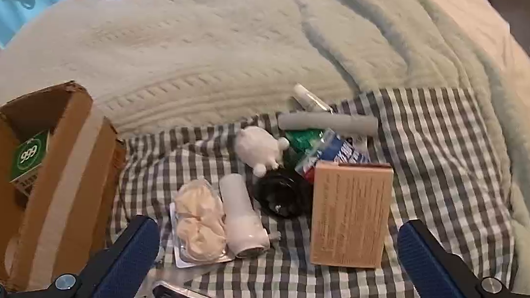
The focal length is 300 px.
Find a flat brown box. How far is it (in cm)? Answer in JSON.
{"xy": [351, 215], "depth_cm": 27.0}
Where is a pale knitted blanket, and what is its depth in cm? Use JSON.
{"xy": [231, 41], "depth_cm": 52.0}
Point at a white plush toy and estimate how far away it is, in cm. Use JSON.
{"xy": [261, 146], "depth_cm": 35.4}
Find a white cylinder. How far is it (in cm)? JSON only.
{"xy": [242, 215], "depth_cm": 32.5}
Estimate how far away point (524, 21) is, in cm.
137.2
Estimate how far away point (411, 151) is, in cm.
33.9
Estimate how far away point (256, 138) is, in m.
0.368
